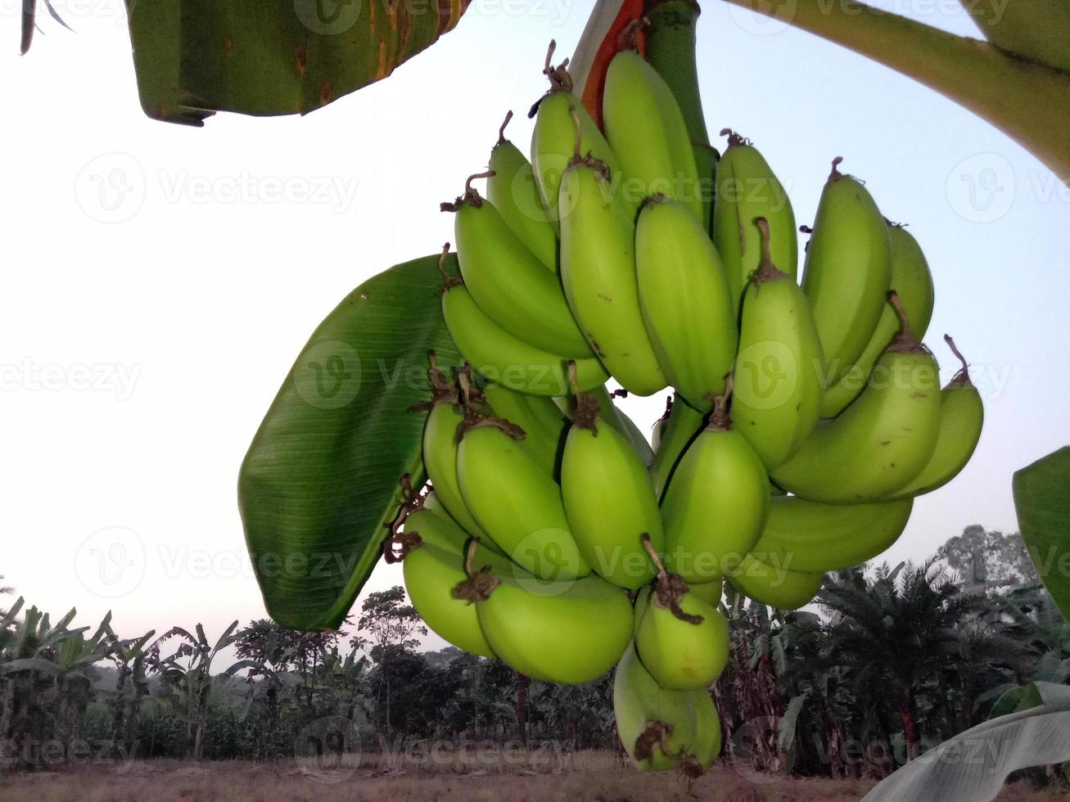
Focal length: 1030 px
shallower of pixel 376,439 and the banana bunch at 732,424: the banana bunch at 732,424
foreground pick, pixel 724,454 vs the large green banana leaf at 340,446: pixel 724,454
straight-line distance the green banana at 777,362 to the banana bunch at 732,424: 4.2cm
